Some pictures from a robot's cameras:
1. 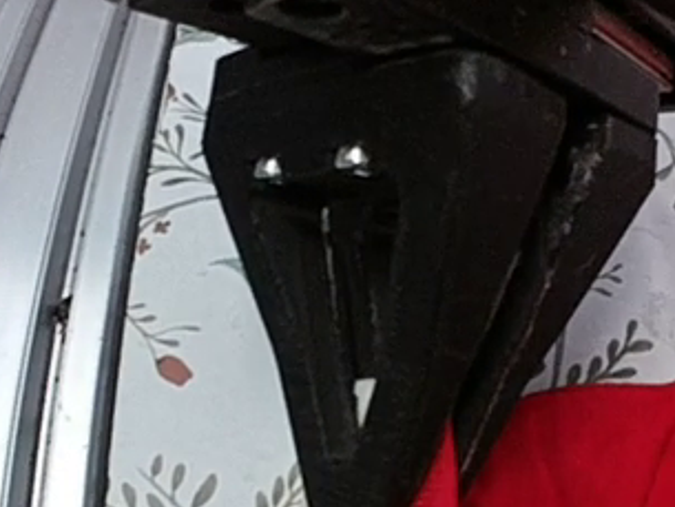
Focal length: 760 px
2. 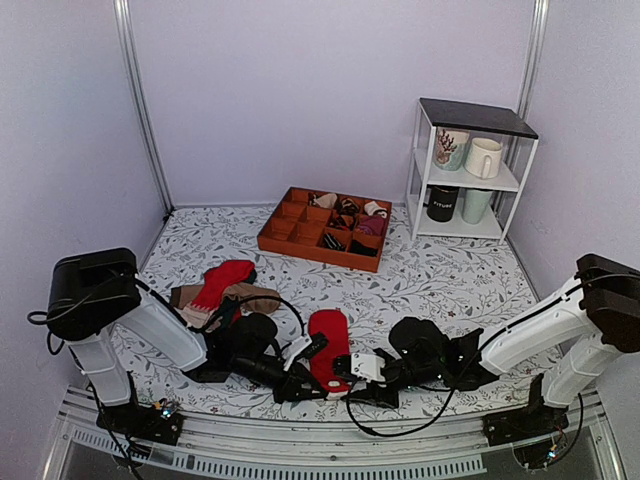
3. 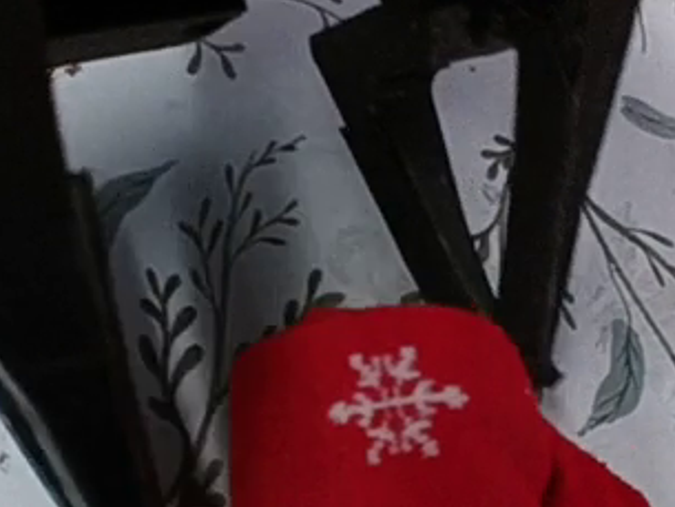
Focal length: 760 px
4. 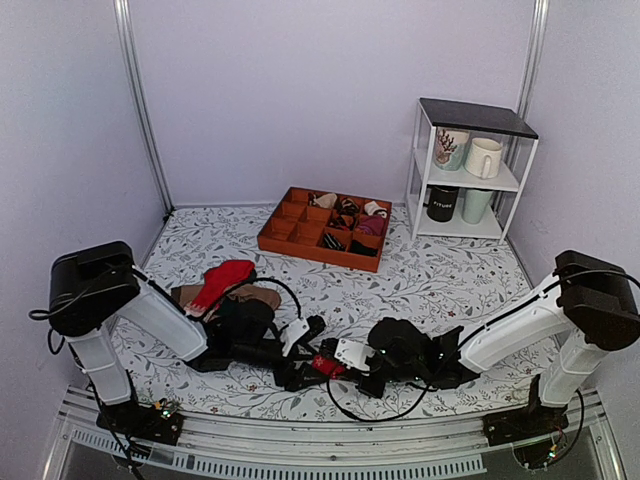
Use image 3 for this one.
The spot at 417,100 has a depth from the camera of 0.143 m.
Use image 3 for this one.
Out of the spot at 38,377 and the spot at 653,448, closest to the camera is the spot at 38,377.
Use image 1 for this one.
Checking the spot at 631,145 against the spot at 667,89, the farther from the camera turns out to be the spot at 667,89.
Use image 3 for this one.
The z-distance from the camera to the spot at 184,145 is 0.154 m.
